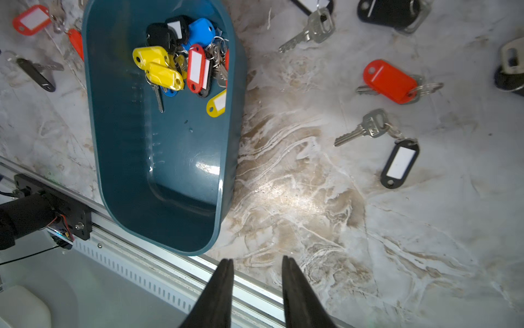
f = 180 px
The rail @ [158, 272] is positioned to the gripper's left.
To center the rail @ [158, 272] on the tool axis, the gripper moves 18 cm left and 22 cm down.
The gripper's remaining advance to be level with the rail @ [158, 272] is 15 cm.
